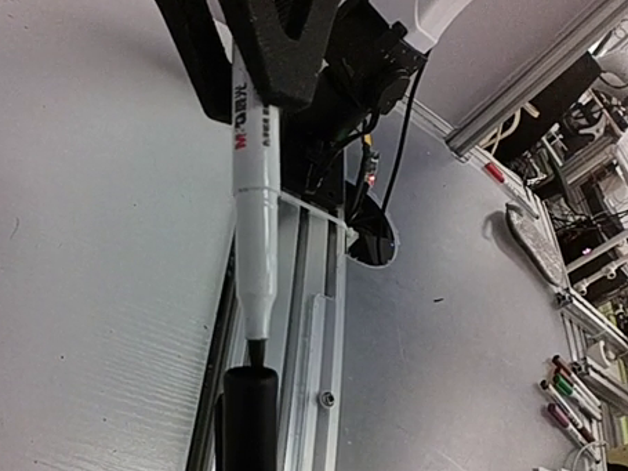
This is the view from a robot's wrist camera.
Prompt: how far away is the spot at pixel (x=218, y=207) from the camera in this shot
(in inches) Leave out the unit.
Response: 14.6

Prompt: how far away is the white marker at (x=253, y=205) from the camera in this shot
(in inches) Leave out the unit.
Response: 3.6

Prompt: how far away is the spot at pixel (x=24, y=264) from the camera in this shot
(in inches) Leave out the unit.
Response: 9.8

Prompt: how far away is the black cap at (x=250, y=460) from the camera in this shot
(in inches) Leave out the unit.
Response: 3.3

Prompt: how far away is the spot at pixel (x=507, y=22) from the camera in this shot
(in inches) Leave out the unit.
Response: 22.5

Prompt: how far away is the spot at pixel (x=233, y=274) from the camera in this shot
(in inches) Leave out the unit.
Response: 13.5

